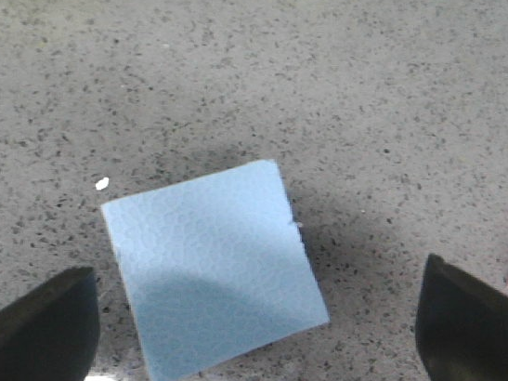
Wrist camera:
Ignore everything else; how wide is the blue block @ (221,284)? 5.8 centimetres
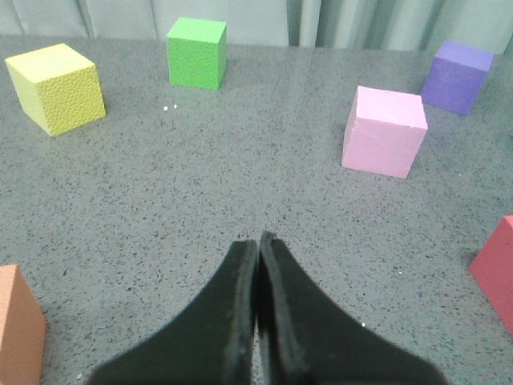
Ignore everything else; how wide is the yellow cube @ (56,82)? 8.5 centimetres
